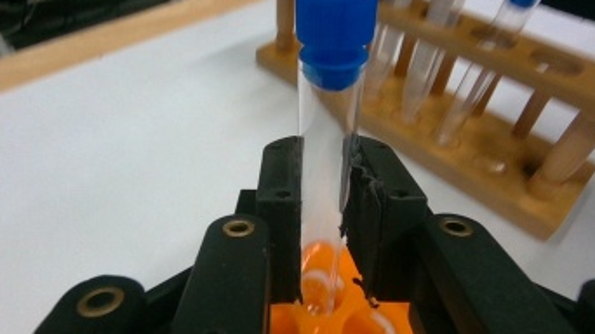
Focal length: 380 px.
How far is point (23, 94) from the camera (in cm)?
28.8
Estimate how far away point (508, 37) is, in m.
0.184
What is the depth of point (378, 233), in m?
0.077
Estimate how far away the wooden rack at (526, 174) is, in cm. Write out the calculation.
Actual size ≈ 9.0 cm
Edge pixels: (471, 195), (529, 36)
Size in the image = √((529 − 471)² + (195 − 36)²) = 169 px
Depth = focal length × actual size ÷ size in the image = 380 × 9.0 ÷ 169 = 20.2 cm
